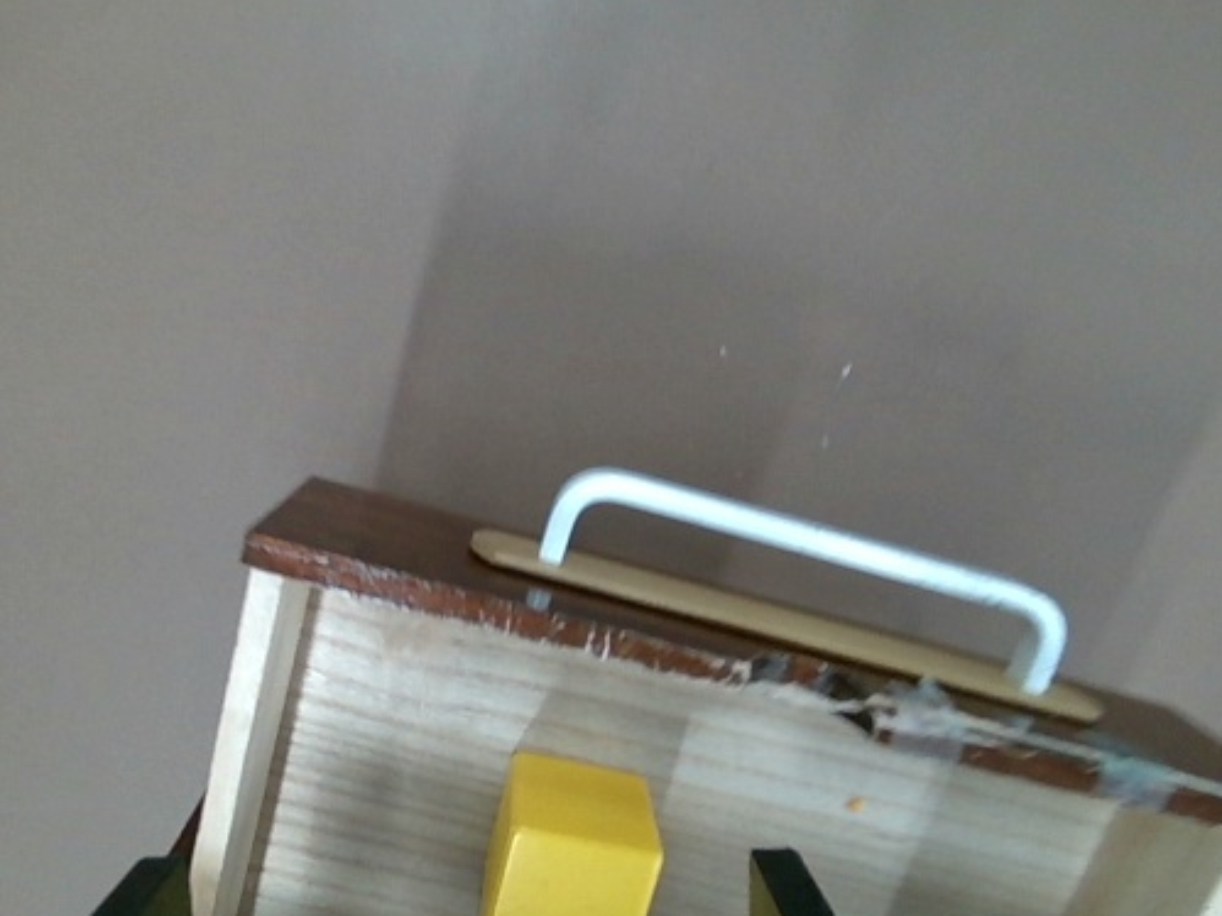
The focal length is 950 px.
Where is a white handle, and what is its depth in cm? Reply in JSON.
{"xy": [596, 486], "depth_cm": 28.3}
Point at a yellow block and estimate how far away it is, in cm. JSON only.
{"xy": [574, 858], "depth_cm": 29.4}
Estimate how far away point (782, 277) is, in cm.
40.5
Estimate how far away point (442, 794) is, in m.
0.344
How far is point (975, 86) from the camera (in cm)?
38.0
